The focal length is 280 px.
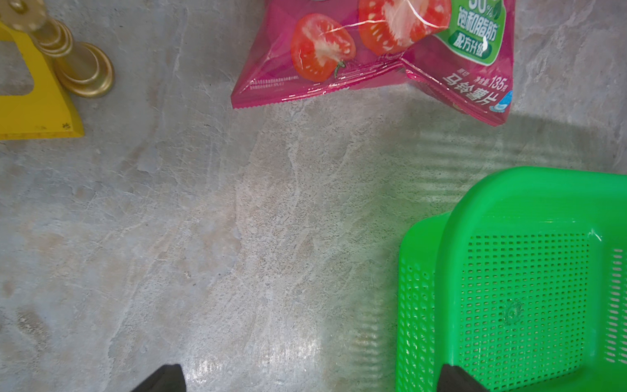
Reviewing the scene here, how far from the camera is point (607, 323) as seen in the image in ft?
1.105

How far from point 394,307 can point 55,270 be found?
0.261 metres

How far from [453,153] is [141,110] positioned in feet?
0.888

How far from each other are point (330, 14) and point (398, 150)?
0.134 m

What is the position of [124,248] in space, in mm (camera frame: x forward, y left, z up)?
(186, 129, -34)

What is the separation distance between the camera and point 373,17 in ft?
0.510

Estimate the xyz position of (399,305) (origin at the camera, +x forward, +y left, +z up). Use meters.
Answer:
(0.238, -0.076, -0.092)

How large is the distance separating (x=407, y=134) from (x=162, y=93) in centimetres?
20.3

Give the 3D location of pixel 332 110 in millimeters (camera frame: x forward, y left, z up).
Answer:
(237, -16, 66)

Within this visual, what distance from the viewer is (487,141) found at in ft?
0.957

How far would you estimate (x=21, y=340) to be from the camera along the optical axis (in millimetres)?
167

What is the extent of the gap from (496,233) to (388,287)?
13.8 centimetres

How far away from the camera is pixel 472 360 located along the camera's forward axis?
277 millimetres

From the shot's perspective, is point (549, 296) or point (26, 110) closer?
point (26, 110)

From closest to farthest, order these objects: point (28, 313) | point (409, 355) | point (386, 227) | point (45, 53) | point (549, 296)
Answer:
point (45, 53), point (28, 313), point (409, 355), point (386, 227), point (549, 296)

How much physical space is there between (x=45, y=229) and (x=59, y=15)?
127 millimetres

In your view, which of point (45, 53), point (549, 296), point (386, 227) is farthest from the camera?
point (549, 296)

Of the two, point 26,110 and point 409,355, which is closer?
point 26,110

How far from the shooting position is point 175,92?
20.0 centimetres

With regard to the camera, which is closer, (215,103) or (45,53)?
(45,53)

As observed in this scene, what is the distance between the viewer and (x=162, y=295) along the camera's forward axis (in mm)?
192

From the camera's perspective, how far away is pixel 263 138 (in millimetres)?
218

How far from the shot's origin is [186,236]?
19.9cm
